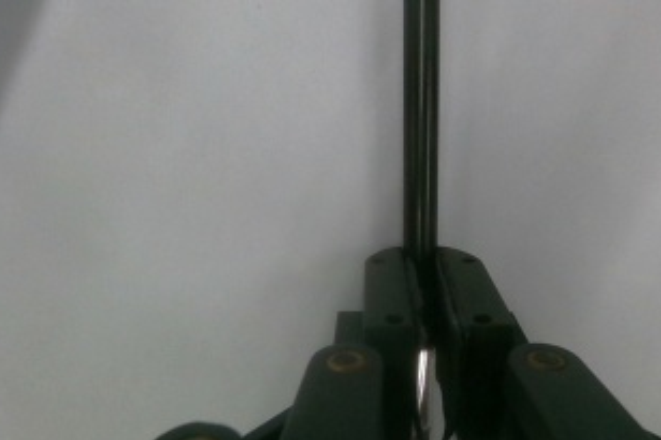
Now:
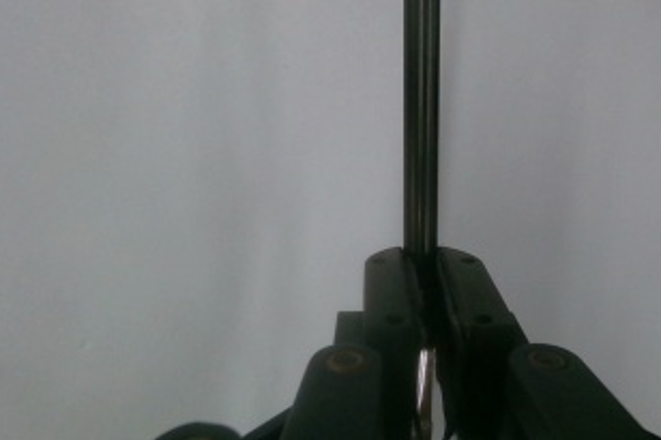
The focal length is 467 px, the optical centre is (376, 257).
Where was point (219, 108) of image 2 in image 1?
out of view
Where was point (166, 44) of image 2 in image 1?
out of view
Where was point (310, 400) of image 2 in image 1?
on the gripper
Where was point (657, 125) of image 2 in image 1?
out of view
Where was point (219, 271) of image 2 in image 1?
out of view
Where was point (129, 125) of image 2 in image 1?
out of view
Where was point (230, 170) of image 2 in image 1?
out of view
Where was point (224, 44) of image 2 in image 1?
out of view
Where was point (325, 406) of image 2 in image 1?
on the gripper
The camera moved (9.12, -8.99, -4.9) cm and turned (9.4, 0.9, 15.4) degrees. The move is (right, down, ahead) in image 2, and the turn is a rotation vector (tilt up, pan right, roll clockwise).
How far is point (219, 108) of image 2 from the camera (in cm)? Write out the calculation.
In image 1: out of view, so can't triangulate
Estimated depth ≈ 17.5 cm
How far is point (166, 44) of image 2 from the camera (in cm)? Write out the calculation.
In image 1: out of view, so can't triangulate
Estimated depth ≈ 17.5 cm
